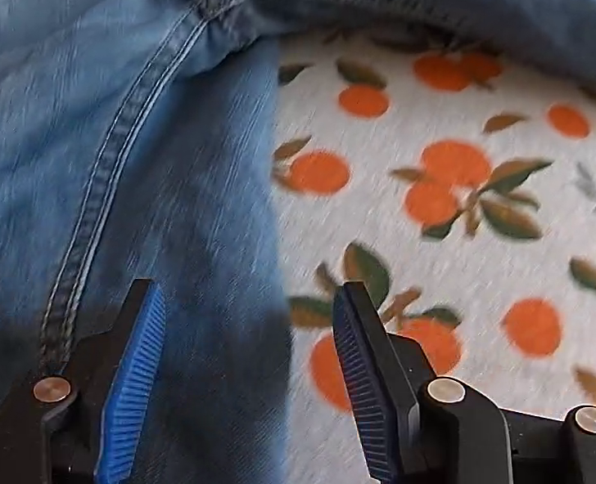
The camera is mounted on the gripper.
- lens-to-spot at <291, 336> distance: 14.0 cm
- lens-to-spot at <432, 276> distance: 15.2 cm
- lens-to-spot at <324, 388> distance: 13.4 cm
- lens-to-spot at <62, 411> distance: 7.4 cm
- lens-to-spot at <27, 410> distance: 7.2 cm
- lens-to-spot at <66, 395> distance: 7.8 cm
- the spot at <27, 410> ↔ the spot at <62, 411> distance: 0.6 cm
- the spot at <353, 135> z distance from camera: 18.4 cm
